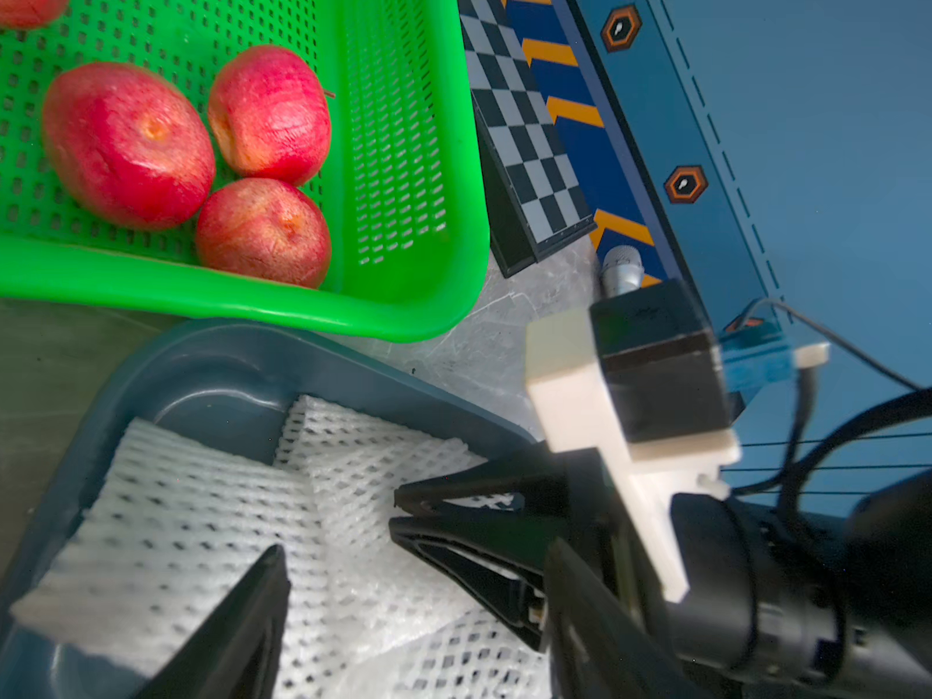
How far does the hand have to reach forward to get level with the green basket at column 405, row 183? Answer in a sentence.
Looking down the gripper's axis, the fingertips are behind the green basket at column 405, row 183 by 19.1 cm.

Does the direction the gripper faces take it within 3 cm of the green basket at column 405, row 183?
No.

